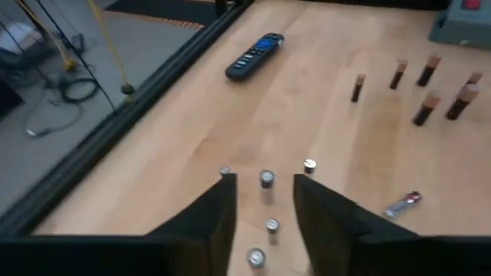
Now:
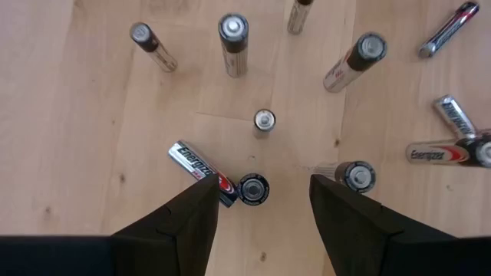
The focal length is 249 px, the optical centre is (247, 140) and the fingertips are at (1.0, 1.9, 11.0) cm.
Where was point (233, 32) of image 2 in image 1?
[267, 178]
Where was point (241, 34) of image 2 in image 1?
[270, 179]
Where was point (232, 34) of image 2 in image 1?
[266, 179]
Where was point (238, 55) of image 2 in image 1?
[268, 190]
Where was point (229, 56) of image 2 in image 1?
[263, 190]
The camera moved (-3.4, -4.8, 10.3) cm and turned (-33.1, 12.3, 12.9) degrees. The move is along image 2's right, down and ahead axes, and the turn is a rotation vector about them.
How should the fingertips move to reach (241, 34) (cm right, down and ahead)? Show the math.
In image 1: (270, 179)
Lens distortion: small
Without the rotation = (270, 179) rotated by (33.1, -12.3, -12.9) degrees = (206, 28)
Shift in x = 206 - 241 = -35 px
Pixels from centre = 206 - 247 = -41 px
Depth = (focal length × move right - pixels from centre × move ahead) / shift = (249 × (-3.4) - (-41) × 10.3) / (-35) = (-846.6 - (-422.3)) / (-35) = -424.3 / (-35) = 12.1 cm
Right of the camera = (x - centre x) × depth / focal length = (241 - 247) × 12.1 / 249 = -0.3 cm
Down from the camera = (y - centre y) × depth / focal length = (34 - 140) × 12.1 / 249 = -5.2 cm
Offset = (right, down, depth) - fingertips = (-0.3, -5.2, 12.1) - (1.0, 1.9, 11.0) = (-1.3, -7.1, 1.1) cm
Would the fingertips close on that exact spot? no
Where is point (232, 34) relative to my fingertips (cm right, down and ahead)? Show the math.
In image 1: (266, 179)
Lens distortion: small, but the point shifts too little to triangulate reliably
Estimated depth ≈ 11.7 cm
Right of the camera = (x - centre x) × depth / focal length = (232 - 247) × 11.7 / 249 = -0.7 cm
Down from the camera = (y - centre y) × depth / focal length = (34 - 140) × 11.7 / 249 = -5.0 cm
Offset = (right, down, depth) - fingertips = (-0.7, -5.0, 11.7) - (1.0, 1.9, 11.0) = (-1.7, -6.9, 0.7) cm
Would the fingertips close on that exact spot? no
